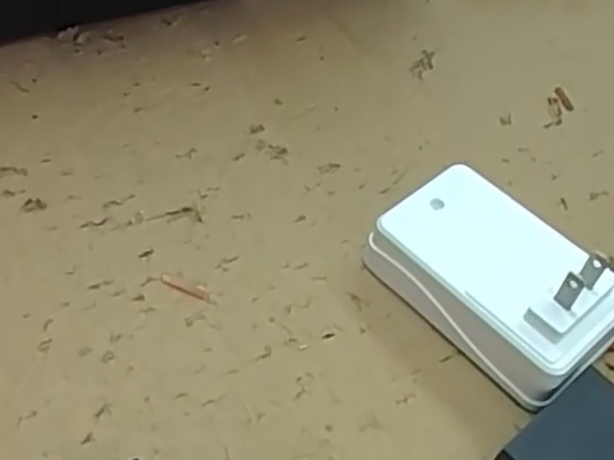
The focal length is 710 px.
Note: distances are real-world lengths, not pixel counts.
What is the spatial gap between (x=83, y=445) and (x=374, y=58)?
241 mm

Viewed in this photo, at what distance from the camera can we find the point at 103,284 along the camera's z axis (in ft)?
0.90

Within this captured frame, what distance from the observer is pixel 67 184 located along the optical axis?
0.30 meters

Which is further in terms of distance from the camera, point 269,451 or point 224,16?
point 224,16

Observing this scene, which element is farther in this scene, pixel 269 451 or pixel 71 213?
pixel 71 213

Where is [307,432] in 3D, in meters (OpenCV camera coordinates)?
(0.000, 0.069, 0.245)

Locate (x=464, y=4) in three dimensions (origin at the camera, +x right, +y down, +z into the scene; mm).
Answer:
(89, -130, 411)

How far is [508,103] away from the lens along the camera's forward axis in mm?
359

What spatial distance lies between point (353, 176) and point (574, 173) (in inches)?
3.96

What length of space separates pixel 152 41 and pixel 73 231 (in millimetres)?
130

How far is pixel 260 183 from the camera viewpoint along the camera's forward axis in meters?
0.32

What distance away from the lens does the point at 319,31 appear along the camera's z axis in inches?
15.15

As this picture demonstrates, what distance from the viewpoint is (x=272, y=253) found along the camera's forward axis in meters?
0.29

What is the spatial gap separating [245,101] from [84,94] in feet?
0.26

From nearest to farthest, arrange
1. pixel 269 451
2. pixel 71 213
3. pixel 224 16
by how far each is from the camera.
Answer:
1. pixel 269 451
2. pixel 71 213
3. pixel 224 16

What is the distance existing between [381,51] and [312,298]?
16.0cm

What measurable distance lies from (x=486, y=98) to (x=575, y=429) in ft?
0.59

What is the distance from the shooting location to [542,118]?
354mm

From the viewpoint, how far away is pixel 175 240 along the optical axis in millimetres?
291

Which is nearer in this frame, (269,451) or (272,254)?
(269,451)

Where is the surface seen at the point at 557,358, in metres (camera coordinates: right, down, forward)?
(0.082, 0.042, 0.242)

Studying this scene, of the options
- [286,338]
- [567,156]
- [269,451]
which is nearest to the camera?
[269,451]

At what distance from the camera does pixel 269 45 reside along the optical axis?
14.86 inches
